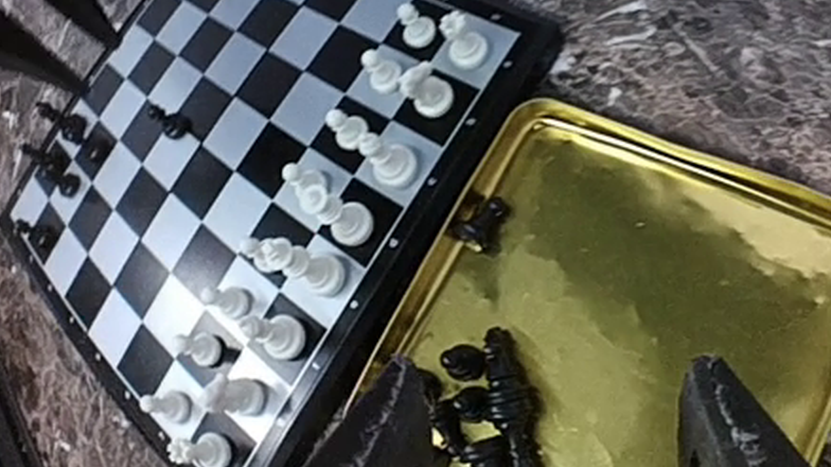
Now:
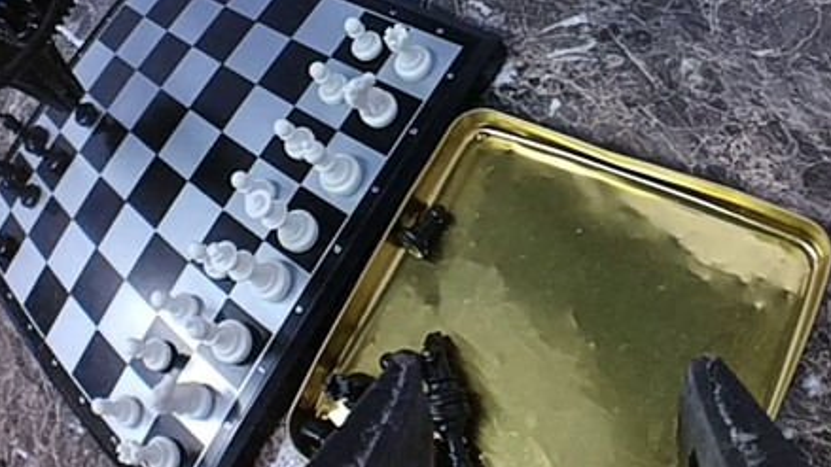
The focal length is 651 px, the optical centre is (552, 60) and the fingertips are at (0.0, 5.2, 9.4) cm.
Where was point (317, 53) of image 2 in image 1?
[366, 39]
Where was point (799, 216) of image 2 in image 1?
out of view
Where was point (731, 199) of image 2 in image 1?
[794, 193]
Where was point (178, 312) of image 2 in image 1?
[228, 308]
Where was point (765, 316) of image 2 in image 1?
[826, 312]
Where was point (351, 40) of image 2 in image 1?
[403, 26]
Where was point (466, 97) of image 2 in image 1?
[524, 86]
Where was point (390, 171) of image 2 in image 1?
[448, 162]
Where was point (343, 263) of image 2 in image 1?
[400, 257]
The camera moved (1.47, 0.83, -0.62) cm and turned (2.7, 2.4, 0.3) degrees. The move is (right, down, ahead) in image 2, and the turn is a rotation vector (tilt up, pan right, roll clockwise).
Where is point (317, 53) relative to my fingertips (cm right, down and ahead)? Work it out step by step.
In image 1: (366, 39)
Lens distortion: too large to triangulate
Depth by eye ~ 32.3 cm
Right of the camera ~ -12.2 cm
Down from the camera ~ -0.3 cm
From the fingertips = (right, down, depth) - fingertips = (-12.2, -0.3, 32.3) - (0.0, 5.2, 9.4) = (-12.2, -5.5, 22.9) cm
Is that point where the fingertips would close? no
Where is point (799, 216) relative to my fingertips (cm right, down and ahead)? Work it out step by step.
In image 1: out of view, so can't triangulate
Depth by eye ~ 23.8 cm
Right of the camera ~ 9.7 cm
Down from the camera ~ 6.2 cm
From the fingertips = (right, down, depth) - fingertips = (9.7, 6.2, 23.8) - (0.0, 5.2, 9.4) = (9.7, 1.0, 14.4) cm
Is that point where the fingertips would close? no
